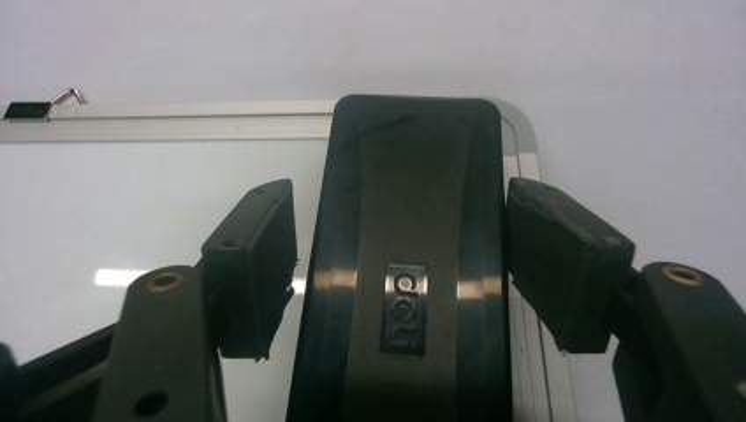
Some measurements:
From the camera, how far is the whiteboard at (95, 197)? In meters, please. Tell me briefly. The depth of the whiteboard at (95, 197) is 0.146 m.
